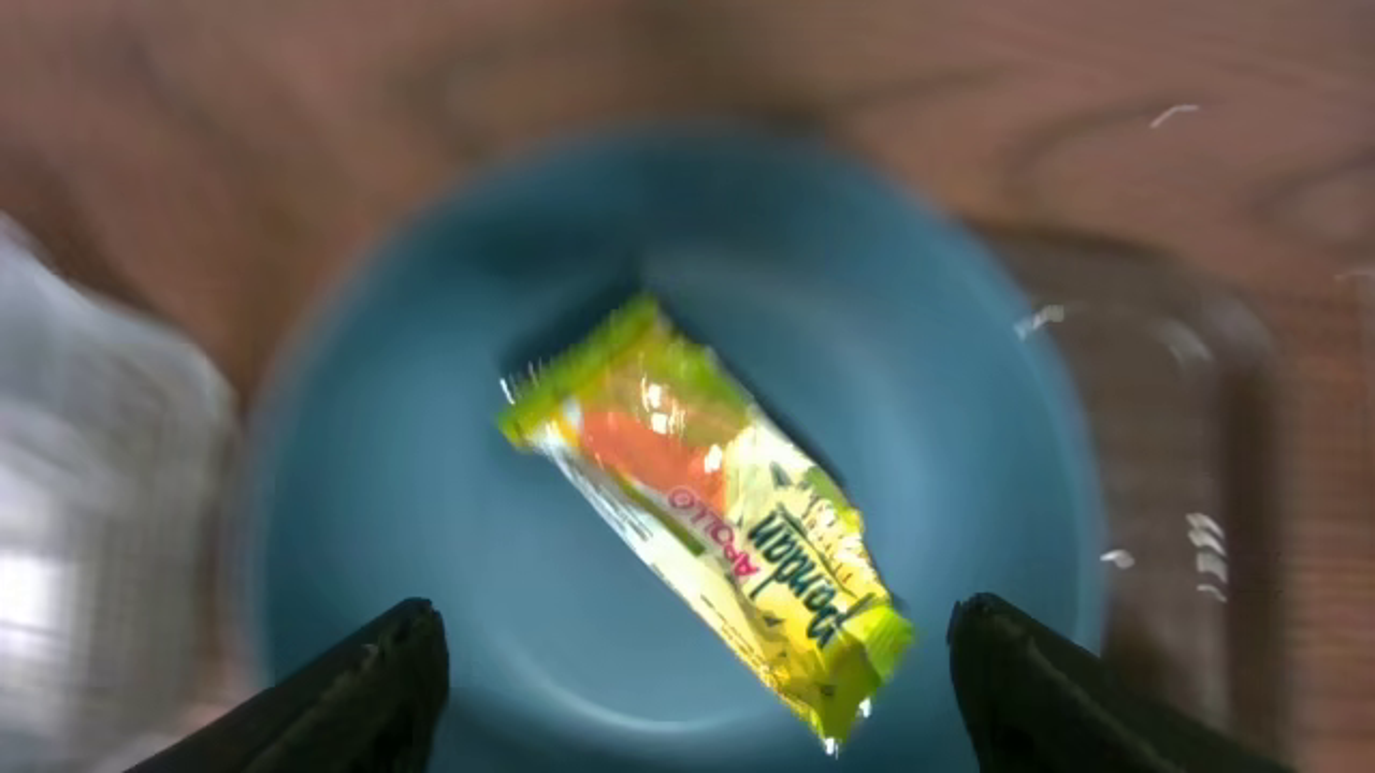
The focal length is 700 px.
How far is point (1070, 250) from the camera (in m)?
0.24
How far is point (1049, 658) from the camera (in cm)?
7.3
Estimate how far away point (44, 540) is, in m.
0.13
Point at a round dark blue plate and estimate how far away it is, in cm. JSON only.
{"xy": [851, 303], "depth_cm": 20.1}
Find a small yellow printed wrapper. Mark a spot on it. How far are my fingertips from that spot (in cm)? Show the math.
Where the fingertips would meet: at (685, 634), depth ≈ 9.5 cm
Small yellow printed wrapper: at (737, 518), depth ≈ 18.8 cm
Ahead = object depth − fingertip depth = 18.8 − 9.5 = 9.3 cm
Right of the fingertips ≈ 1.3 cm
Down from the fingertips ≈ 0.1 cm
Total distance = √(ahead² + right² + down²) = √(9.3² + 1.3² + 0.1²) = 9.4 cm
